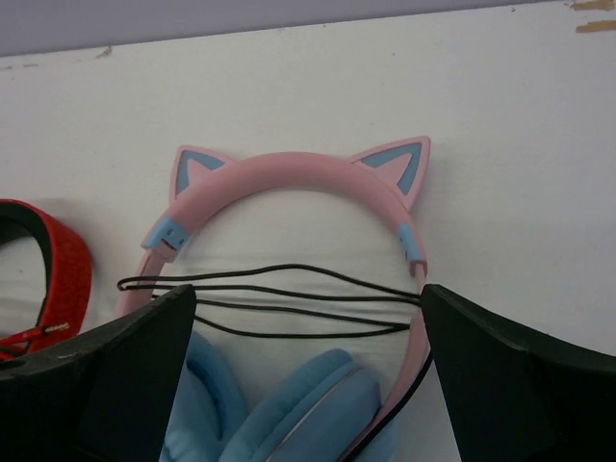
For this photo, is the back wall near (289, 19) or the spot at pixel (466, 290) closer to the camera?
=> spot at pixel (466, 290)
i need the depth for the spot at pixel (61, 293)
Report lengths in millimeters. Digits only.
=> 230
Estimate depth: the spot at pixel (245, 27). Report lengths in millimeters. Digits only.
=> 305
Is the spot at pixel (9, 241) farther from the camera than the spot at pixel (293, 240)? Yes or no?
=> yes
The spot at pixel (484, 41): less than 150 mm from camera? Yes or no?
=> no
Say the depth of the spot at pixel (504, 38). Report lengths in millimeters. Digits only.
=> 259
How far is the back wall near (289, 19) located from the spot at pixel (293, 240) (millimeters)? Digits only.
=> 178
